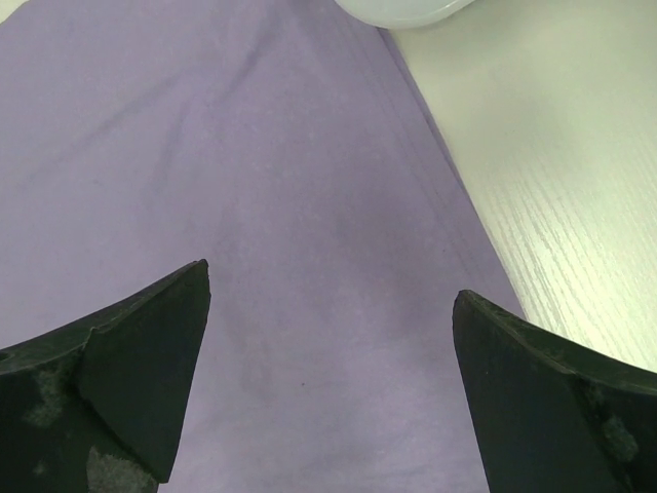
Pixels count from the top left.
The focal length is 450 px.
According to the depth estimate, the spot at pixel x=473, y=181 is 27 centimeters from the camera.
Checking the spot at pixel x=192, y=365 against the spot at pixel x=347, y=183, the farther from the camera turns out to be the spot at pixel x=347, y=183.
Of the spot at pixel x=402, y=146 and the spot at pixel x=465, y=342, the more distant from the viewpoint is the spot at pixel x=402, y=146.
